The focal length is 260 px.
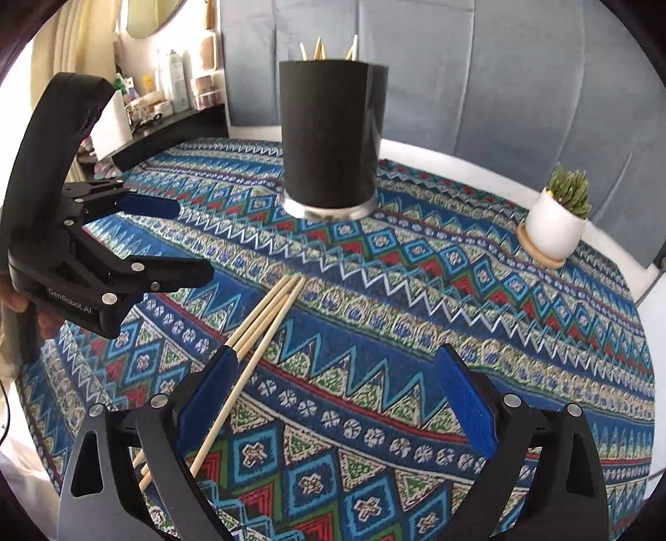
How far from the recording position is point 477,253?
23.0 cm

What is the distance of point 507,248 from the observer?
0.247 metres

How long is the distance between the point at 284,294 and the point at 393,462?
0.142 metres

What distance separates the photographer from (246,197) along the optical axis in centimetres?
29.4

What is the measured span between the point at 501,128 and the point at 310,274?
42.5 centimetres

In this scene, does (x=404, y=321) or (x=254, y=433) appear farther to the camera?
(x=404, y=321)

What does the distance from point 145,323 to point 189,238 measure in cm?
10.7

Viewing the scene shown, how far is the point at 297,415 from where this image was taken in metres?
0.136

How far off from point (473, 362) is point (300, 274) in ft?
0.502

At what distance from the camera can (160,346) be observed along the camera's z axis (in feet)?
0.521

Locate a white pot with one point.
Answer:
[553, 220]

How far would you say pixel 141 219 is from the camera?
269mm

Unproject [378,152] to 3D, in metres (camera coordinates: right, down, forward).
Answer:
(0.049, -0.133, 0.251)

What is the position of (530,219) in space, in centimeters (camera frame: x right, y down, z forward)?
(24.7, -7.2, 24.3)

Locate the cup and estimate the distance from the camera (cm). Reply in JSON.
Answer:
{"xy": [333, 129], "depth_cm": 20.2}

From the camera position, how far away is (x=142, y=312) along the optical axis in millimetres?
178

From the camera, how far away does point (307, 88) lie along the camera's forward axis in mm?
175

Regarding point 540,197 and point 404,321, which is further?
point 540,197

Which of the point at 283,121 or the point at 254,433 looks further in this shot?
the point at 283,121
